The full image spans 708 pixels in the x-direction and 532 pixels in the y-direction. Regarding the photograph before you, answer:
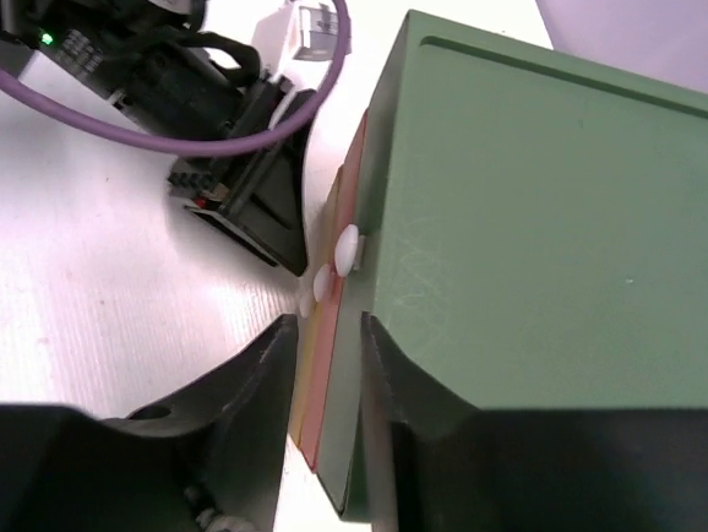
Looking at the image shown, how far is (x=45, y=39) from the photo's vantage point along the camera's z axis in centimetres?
22.5

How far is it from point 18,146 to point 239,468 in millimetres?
388

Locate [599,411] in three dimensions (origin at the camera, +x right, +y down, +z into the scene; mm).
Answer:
(18, 11, 35)

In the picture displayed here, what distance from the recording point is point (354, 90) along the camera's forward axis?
42.7cm

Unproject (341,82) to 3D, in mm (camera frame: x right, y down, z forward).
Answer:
(-11, -162, 426)

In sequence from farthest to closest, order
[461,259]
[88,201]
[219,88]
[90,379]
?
[88,201]
[90,379]
[219,88]
[461,259]

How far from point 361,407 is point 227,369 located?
5.0 centimetres

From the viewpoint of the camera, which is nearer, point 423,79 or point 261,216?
point 423,79

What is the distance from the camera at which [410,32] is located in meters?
0.186

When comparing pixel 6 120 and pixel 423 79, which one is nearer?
pixel 423 79

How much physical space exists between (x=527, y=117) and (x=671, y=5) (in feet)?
1.035

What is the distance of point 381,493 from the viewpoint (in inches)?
2.73

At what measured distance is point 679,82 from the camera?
0.395 meters

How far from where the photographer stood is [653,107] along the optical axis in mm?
206

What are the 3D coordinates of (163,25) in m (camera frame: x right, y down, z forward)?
(-0.094, -0.118, 0.234)

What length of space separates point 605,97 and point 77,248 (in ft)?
1.139

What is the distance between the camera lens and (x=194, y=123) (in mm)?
280

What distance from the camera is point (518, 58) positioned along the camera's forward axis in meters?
0.191

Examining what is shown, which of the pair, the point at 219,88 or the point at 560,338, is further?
the point at 219,88

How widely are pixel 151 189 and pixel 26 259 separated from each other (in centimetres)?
10.1

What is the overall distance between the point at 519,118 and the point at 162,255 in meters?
0.276

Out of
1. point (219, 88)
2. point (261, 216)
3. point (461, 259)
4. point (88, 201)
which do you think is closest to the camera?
point (461, 259)

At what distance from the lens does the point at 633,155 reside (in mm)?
197
